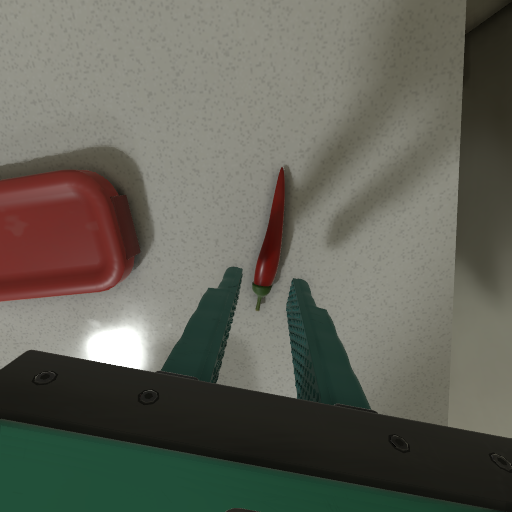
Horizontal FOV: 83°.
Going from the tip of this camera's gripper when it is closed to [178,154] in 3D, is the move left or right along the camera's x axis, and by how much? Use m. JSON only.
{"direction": "left", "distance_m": 0.068}

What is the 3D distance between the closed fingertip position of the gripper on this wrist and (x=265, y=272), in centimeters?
2.7

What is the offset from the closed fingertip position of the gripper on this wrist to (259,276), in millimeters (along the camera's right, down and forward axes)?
(-3, -7, 28)

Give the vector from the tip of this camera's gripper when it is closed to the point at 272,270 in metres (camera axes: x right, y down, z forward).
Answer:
(0.007, -0.012, 0.025)

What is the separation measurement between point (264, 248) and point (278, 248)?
0.011m

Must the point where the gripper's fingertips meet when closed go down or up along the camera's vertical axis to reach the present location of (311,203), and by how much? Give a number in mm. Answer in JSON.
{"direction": "up", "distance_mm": 66}

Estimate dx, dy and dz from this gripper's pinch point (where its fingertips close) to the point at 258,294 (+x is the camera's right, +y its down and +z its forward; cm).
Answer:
(-0.4, 0.9, 3.5)

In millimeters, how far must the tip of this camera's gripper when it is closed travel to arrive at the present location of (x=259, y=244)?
50

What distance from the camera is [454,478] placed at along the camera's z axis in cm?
6.0

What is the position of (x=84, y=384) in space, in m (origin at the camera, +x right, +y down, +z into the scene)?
(-0.039, 0.030, 0.066)

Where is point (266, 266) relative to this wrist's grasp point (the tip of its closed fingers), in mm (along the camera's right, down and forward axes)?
(2, -15, 22)

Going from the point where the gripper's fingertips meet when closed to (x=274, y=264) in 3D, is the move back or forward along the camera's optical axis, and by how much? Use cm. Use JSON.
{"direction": "forward", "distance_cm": 2.3}

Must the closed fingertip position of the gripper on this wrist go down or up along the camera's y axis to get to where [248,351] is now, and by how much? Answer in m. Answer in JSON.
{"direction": "down", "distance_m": 0.067}

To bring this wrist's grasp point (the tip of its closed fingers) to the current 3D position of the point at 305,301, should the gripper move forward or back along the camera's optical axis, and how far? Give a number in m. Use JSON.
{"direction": "back", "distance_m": 0.042}

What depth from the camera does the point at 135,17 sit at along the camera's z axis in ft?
0.671

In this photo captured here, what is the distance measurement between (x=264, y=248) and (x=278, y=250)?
0.037 feet

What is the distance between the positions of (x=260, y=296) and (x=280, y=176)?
99 millimetres

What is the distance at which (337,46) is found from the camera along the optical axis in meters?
0.204

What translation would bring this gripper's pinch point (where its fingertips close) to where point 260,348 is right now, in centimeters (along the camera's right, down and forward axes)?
(-0.2, 6.4, 6.5)

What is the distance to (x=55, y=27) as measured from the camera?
0.683 feet
